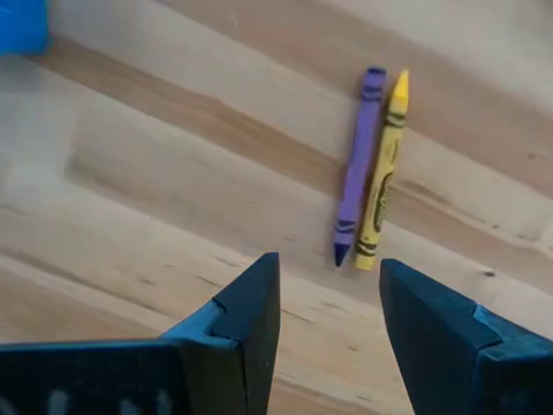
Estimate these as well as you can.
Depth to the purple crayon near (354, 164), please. 16.9 cm
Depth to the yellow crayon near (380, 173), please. 16.7 cm
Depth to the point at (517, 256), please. 18.5 cm
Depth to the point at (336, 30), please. 15.9 cm
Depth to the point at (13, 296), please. 19.2 cm
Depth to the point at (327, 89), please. 16.5 cm
